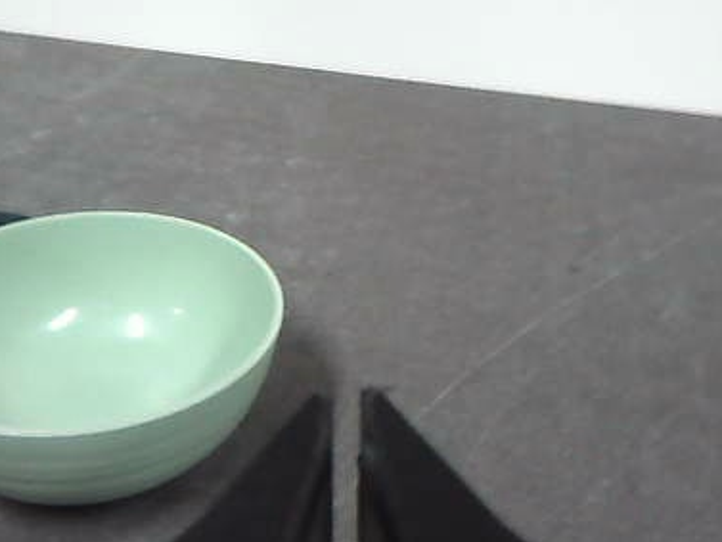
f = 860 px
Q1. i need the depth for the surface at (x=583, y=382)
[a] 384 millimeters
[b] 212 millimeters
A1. [a]

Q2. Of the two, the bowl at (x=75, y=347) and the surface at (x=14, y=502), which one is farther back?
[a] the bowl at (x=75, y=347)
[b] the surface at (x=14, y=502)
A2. [a]

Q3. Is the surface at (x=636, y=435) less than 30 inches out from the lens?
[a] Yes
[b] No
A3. [a]

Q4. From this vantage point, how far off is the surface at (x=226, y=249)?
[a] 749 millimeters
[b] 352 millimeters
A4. [b]

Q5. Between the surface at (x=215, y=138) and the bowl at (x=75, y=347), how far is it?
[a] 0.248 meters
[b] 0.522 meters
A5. [a]

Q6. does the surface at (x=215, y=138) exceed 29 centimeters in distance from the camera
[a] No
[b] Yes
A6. [b]

